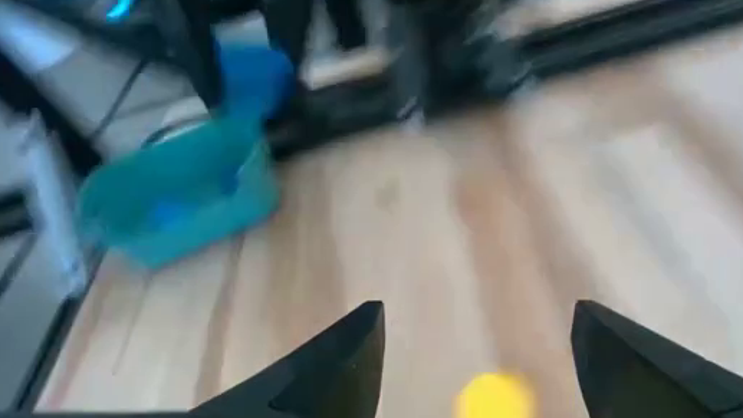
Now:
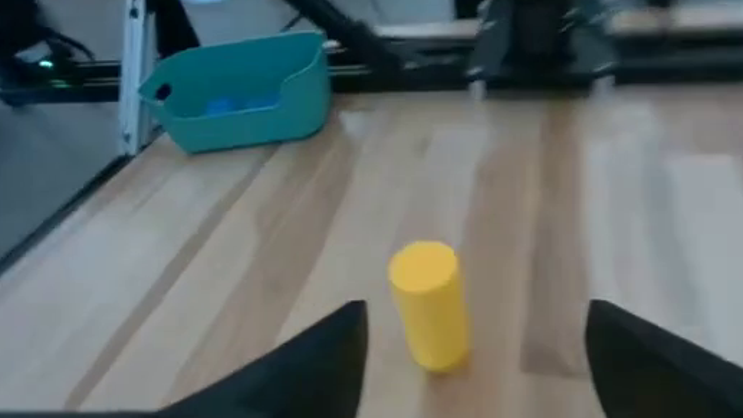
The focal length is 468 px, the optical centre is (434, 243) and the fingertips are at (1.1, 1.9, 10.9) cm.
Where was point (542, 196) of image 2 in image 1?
[522, 210]
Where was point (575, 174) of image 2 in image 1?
[540, 180]
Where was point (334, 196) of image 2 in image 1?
[331, 268]
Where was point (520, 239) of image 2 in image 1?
[525, 258]
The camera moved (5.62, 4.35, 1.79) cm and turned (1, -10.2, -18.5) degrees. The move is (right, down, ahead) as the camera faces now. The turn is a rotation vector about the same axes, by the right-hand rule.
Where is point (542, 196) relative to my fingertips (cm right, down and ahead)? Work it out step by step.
Same point in image 1: (522, 210)
Lens distortion: small
Without the rotation = (522, 210) rotated by (-1, 10.2, 18.5) degrees = (616, 262)
Parallax in x = 616 - 542 = 74 px
Pixels from centre = 616 - 434 = 182 px
Depth = (focal length × move right - pixels from centre × move ahead) / parallax = (468 × 5.62 - 182 × 1.79) / 74 = (2630.16 - 325.78) / 74 = 2304.38 / 74 = 31.1 cm
Right of the camera = (x - centre x) × depth / focal length = (542 - 434) × 31.1 / 468 = 7.2 cm
Down from the camera = (y - centre y) × depth / focal length = (196 - 243) × 31.1 / 468 = -3.1 cm
Offset = (right, down, depth) - fingertips = (7.2, -3.1, 31.1) - (1.1, 1.9, 10.9) = (6.1, -5.0, 20.2) cm
Is that point where the fingertips would close? no
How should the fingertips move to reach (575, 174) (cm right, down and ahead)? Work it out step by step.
Same point in image 1: (540, 180)
Lens distortion: small
Without the rotation = (540, 180) rotated by (-1, 10.2, 18.5) degrees = (645, 238)
Parallax in x = 645 - 575 = 70 px
Pixels from centre = 645 - 434 = 211 px
Depth = (focal length × move right - pixels from centre × move ahead) / parallax = (468 × 5.62 - 211 × 1.79) / 70 = (2630.16 - 377.69) / 70 = 2252.47 / 70 = 32.2 cm
Right of the camera = (x - centre x) × depth / focal length = (575 - 434) × 32.2 / 468 = 9.7 cm
Down from the camera = (y - centre y) × depth / focal length = (174 - 243) × 32.2 / 468 = -4.7 cm
Offset = (right, down, depth) - fingertips = (9.7, -4.7, 32.2) - (1.1, 1.9, 10.9) = (8.6, -6.6, 21.3) cm
Is that point where the fingertips would close? no
